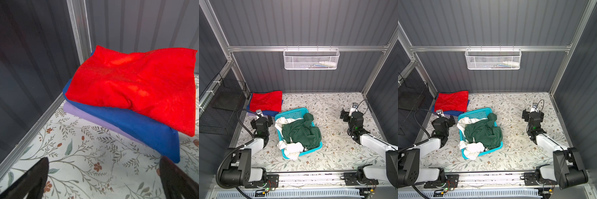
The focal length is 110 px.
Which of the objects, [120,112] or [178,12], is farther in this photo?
[178,12]

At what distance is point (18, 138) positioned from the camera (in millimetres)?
303

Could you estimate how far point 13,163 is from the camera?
226mm

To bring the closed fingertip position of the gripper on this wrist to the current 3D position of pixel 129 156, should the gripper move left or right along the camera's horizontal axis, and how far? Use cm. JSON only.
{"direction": "right", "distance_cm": 5.5}

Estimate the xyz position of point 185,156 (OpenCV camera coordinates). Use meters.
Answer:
(0.160, 0.099, 0.202)

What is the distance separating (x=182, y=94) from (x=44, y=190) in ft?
0.989

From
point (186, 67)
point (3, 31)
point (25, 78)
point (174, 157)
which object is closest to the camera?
point (174, 157)

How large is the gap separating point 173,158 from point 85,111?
176 millimetres

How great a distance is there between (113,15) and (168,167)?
16.85 inches

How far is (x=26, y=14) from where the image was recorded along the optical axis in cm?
25.9

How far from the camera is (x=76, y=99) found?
9.19 inches

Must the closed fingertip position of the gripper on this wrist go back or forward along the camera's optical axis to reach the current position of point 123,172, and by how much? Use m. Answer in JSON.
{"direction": "forward", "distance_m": 0.103}

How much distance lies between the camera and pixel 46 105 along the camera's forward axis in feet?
1.223

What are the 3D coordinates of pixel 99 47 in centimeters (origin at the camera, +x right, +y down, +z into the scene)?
(0.2, -14.6, 33.6)

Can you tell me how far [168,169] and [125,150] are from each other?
0.488ft

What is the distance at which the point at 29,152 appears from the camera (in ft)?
0.776

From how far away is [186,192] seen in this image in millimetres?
63

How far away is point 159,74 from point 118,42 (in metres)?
0.240

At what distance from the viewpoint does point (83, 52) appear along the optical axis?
0.481m

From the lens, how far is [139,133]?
7.61 inches

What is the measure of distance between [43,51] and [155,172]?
37.5 cm

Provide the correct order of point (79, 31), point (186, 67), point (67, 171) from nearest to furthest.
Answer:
point (67, 171)
point (186, 67)
point (79, 31)

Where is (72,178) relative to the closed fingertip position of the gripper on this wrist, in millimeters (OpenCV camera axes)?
(-49, 79, 104)

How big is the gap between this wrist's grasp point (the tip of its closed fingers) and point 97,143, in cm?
14.6

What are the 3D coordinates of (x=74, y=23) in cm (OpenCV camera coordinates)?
(-9.1, -25.5, 40.6)

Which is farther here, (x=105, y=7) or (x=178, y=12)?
(x=105, y=7)

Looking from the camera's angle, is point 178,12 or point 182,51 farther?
point 178,12
